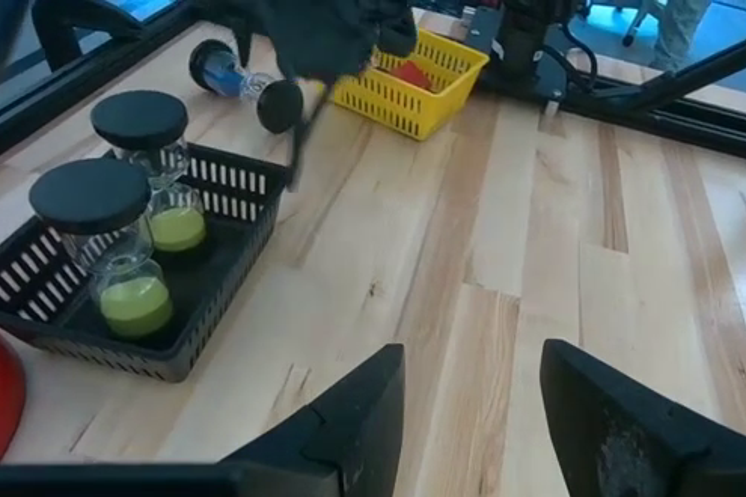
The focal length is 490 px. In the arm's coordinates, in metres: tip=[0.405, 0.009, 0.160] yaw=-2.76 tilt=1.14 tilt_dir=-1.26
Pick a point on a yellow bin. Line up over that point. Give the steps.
Yellow bin: pixel (403, 94)
Where the gripper would land: below the picture
Offset right in the picture ≈ -0.024 m
Offset up in the picture ≈ 0.356 m
Picture right, in the arm's axes = (cos(yaw), sin(yaw)) = (cos(-2.76), sin(-2.76)) = (-0.928, -0.372)
Picture up, in the arm's axes = (-sin(yaw), cos(yaw)) = (0.372, -0.928)
Move = offset right * picture right + offset up * picture up = -0.024 * (-0.928, -0.372) + 0.356 * (0.372, -0.928) = (0.155, -0.321) m
Target = tip + move = (0.405, 0.009) + (0.155, -0.321) = (0.560, -0.312) m
Distance to move = sqrt(0.155^2 + (-0.321)^2) = 0.356 m
Lined up already (within 0.02 m)? 0.356 >= 0.02, so no
